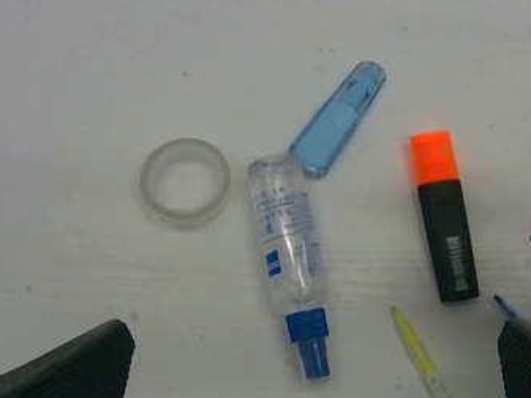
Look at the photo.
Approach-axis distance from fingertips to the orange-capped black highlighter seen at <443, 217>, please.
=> 19 centimeters.
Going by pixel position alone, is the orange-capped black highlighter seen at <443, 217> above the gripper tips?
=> Yes.
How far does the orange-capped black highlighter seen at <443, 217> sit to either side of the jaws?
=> 7 centimeters right.
